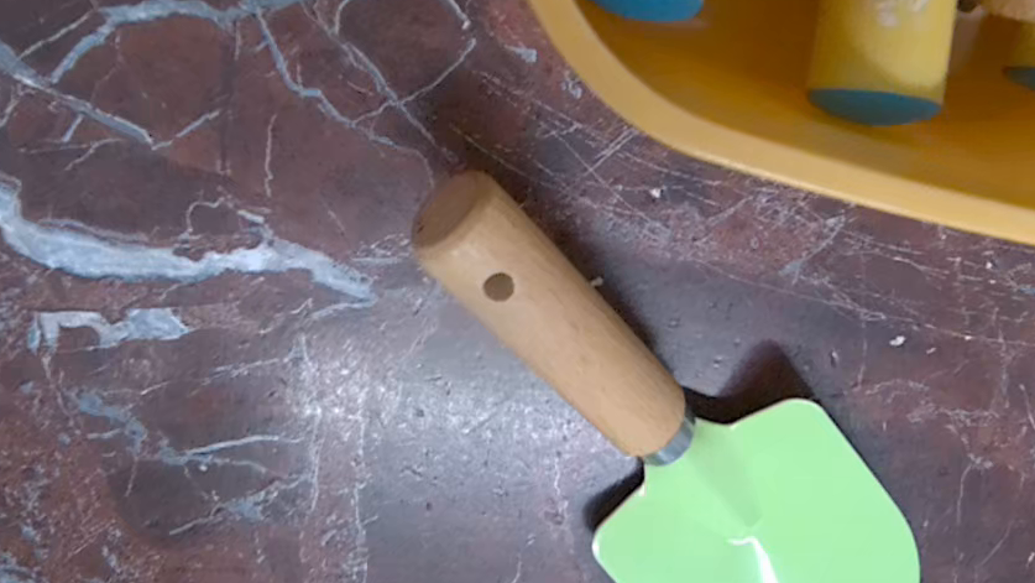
Suppose the wooden handle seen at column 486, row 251 and the shovel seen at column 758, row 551 switched positions. On which side of the shovel would the wooden handle then be, right or left? -> Right
If you cut the picture in two and binned the half with the shovel, which half, right or left, did you bin? -> Right
If the picture loses rows of pixels from its top, does the wooden handle outlast the shovel? -> No
If you slide a sheet of paper down over the printed photo from its top edge, which of the shovel or the wooden handle gets hidden first? -> The wooden handle
